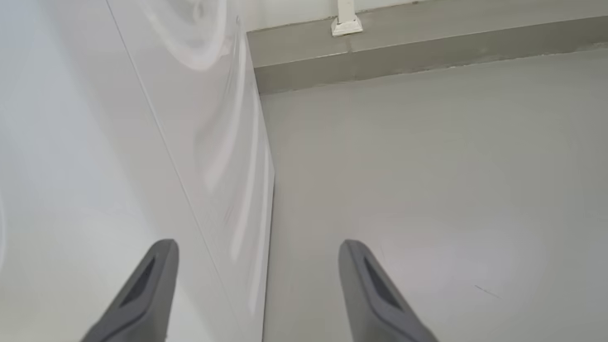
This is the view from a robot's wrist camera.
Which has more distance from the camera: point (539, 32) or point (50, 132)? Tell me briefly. As for point (50, 132) and point (539, 32), the farther away is point (539, 32).
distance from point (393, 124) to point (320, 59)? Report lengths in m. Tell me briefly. Straight-line distance, point (393, 124) to point (320, 59): 0.239 m.
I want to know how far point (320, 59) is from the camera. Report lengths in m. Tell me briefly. The estimated depth of point (320, 59) from the camera is 0.928 m.
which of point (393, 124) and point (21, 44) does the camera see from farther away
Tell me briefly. From the camera's viewpoint, the farther of point (393, 124) and point (21, 44) is point (393, 124).
